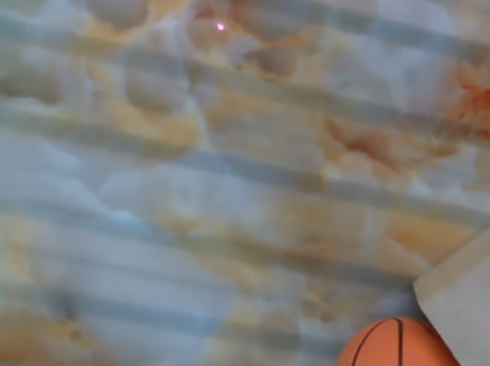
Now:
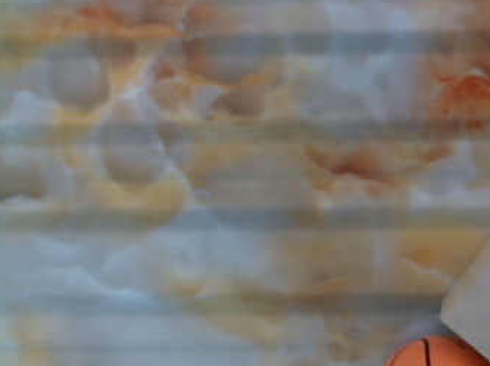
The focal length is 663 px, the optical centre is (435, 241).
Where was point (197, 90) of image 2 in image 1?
[234, 38]
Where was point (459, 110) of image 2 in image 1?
[474, 118]
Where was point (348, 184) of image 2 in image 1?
[356, 161]
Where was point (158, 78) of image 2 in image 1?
[198, 17]
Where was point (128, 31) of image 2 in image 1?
out of view
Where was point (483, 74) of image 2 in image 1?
out of view
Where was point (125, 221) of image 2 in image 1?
[135, 146]
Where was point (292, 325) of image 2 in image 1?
[277, 278]
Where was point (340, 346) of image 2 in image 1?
[318, 305]
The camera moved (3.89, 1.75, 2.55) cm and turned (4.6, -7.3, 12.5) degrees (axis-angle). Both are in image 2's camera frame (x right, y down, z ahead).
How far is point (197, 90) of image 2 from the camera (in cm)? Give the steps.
In image 1: (234, 38)
Lens distortion: small
Without the rotation = (234, 38) rotated by (-4.6, 7.3, -12.5) degrees = (294, 137)
Shift in x = 294 − 197 = 97 px
Pixels from centre = 294 − 435 = -141 px
Depth = (focal length × move right − pixels from centre × move ahead) / shift = (663 × 3.89 − (-141) × 2.55) / 97 = (2579.07 − (-359.55)) / 97 = 2938.62 / 97 = 30.3 cm
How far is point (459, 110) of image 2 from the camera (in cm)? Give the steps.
In image 1: (474, 118)
Lens distortion: small
Without the rotation = (474, 118) rotated by (-4.6, 7.3, -12.5) degrees = (536, 156)
Shift in x = 536 − 459 = 77 px
Pixels from centre = 536 − 435 = 101 px
Depth = (focal length × move right − pixels from centre × move ahead) / shift = (663 × 3.89 − 101 × 2.55) / 77 = (2579.07 − 257.55) / 77 = 2321.52 / 77 = 30.1 cm
